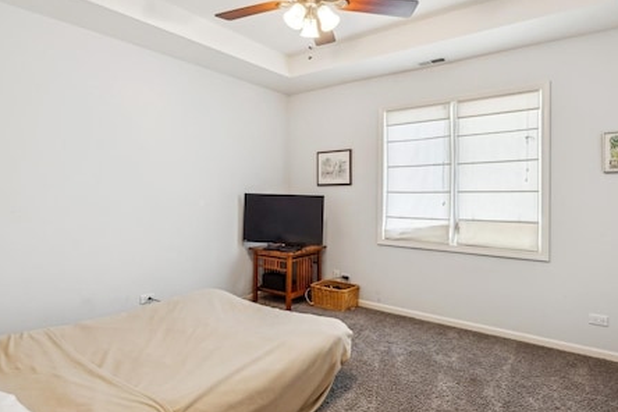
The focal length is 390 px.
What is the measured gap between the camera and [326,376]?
2301 millimetres

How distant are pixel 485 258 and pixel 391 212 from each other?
43.4 inches

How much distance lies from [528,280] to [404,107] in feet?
6.77

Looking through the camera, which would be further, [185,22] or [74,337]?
[185,22]

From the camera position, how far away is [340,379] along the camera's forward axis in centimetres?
269

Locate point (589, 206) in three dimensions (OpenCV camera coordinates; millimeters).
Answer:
(2253, 6, 2910)

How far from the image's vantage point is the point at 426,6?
119 inches

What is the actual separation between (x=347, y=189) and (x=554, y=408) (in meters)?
2.86

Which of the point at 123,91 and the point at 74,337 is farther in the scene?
the point at 123,91

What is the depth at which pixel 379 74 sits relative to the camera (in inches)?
163

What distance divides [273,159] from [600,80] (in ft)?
11.4

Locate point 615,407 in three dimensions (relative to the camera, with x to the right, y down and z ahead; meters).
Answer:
(1.85, 1.21, 2.22)

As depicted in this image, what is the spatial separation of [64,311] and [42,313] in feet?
0.47

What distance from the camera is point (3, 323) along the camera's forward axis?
295cm

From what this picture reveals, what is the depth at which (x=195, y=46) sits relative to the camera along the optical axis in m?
3.54

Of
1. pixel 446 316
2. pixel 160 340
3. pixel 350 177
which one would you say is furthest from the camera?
pixel 350 177

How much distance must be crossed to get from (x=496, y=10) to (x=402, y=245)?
233cm

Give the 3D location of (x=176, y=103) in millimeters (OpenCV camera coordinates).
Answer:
(-1277, -1007, 3897)

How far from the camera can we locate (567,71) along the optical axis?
2990 millimetres

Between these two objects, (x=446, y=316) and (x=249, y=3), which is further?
(x=446, y=316)

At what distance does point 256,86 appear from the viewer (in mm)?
4670

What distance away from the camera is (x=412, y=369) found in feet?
9.23

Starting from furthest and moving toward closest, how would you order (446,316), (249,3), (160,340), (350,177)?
(350,177) → (446,316) → (249,3) → (160,340)
